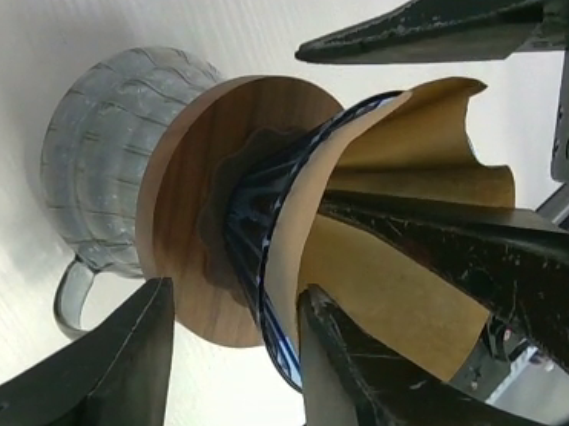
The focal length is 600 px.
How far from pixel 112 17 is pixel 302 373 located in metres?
0.202

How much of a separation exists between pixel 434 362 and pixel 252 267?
0.067m

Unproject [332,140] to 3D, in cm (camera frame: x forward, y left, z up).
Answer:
(14.5, -1.1, 1.7)

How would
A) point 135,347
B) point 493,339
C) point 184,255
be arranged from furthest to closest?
point 493,339 > point 184,255 > point 135,347

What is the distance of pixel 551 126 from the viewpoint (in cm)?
54.5

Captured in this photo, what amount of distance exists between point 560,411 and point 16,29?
688mm

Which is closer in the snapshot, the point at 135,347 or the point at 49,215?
the point at 135,347

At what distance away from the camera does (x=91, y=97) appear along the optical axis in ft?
0.824

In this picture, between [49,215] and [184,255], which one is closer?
[184,255]

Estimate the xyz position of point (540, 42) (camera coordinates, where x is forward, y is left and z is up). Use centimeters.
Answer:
(15.6, -6.3, 4.3)

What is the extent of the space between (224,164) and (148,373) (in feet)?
0.331

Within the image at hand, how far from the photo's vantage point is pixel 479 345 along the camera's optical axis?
0.540 m

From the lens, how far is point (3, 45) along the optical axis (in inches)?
9.47

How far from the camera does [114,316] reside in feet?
0.376

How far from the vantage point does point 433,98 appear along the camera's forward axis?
16.9 cm

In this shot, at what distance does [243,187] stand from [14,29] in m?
0.129

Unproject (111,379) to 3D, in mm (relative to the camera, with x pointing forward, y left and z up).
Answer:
(84, 25, -24)

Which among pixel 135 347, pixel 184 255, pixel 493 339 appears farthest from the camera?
pixel 493 339

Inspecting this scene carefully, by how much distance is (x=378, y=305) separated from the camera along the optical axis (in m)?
0.190

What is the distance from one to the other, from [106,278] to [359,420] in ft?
0.801

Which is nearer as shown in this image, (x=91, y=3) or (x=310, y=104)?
(x=310, y=104)

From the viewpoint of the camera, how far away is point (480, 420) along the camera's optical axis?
7.1 centimetres

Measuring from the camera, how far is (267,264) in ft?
0.477
